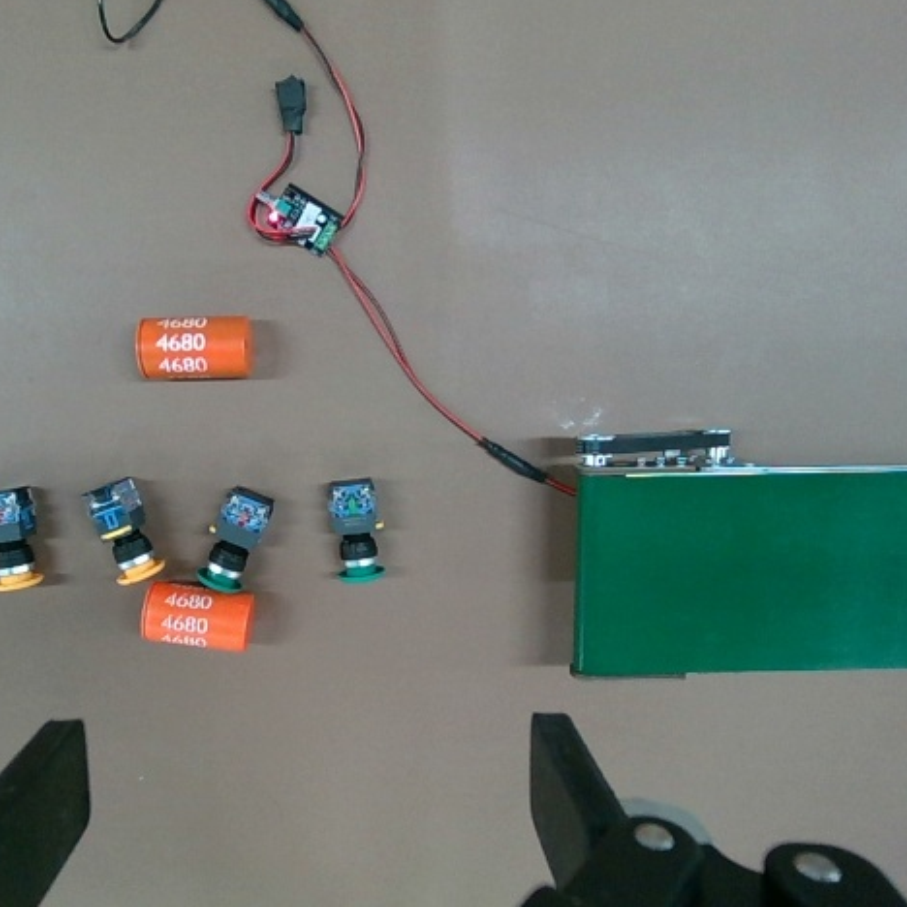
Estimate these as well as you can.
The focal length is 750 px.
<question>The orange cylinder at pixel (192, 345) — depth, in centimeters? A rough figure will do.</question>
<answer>54cm</answer>
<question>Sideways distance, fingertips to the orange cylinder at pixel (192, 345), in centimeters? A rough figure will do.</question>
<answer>left 11cm</answer>
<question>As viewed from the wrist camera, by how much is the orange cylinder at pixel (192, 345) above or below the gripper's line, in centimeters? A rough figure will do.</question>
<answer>up 10cm</answer>
